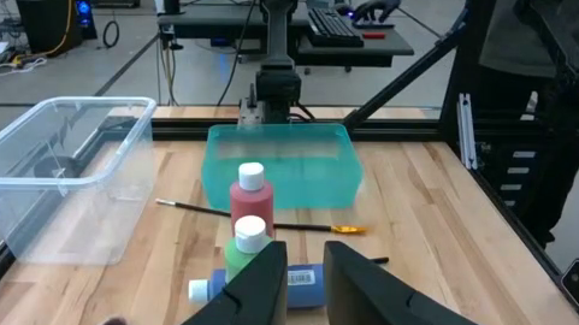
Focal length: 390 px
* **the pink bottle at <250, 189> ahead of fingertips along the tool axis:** 30.1 centimetres
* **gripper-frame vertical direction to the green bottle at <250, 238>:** down
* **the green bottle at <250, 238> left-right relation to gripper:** left
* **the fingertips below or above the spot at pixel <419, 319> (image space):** above
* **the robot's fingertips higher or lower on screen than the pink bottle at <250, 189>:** lower
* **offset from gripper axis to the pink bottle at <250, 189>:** left: 3.4 centimetres, down: 9.0 centimetres
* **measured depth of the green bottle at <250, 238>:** 33.4 centimetres
